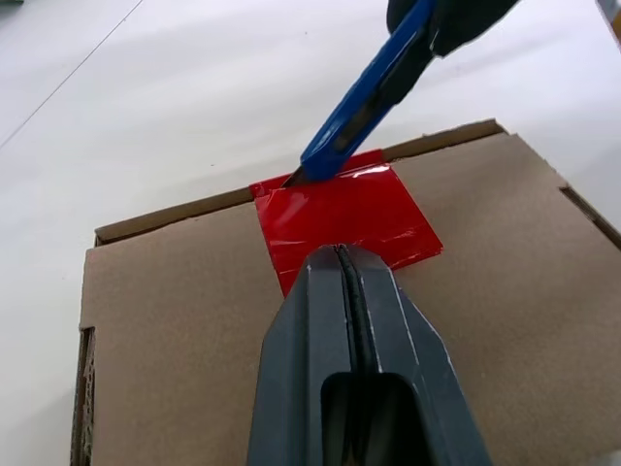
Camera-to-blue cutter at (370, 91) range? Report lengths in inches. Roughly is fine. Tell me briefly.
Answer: I'd say 4 inches.
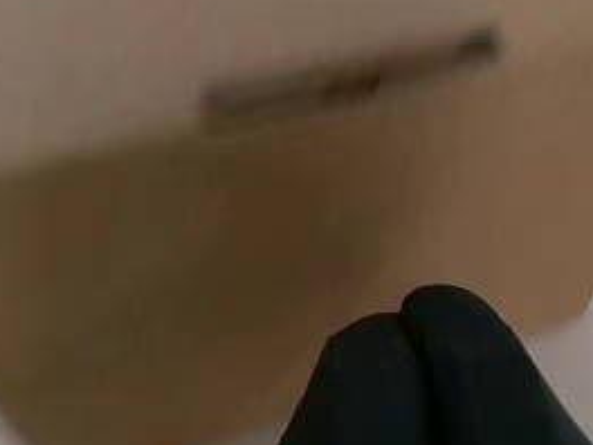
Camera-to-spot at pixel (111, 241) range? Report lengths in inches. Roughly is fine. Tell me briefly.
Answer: I'd say 4 inches.
